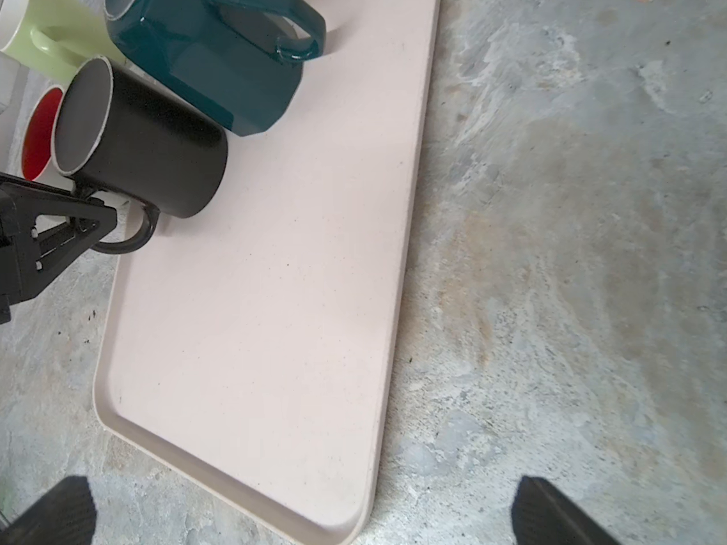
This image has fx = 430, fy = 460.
Operator: To center the gripper on the teal mug @ (199, 48), go left or right?
Robot: left
Operator: From what the wrist cam shows, up or down to be dead-on the teal mug @ (199, 48)?
Robot: up
Operator: The black mug @ (146, 149): lateral and vertical shift needed to align the TCP? Give it in inches. Round it.
Robot: left 4, up 1
Operator: The handle is to the right of the end effector, true? (Y/N)
Robot: N
Operator: What's the fingertip-to-target distance if the target is the tray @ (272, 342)? Give it in inches. Round it.
Robot: 7
Operator: how far forward must the claw go to be level with the black mug @ (146, 149)
Give it in inches. Round it.
Robot: 9
Operator: How far does the TCP still need to travel forward to reach the level of the teal mug @ (199, 48)? Give it in inches. Round it.
Robot: 9
Operator: The handle is how far from the camera? Give it in inches. Round it.
Robot: 14
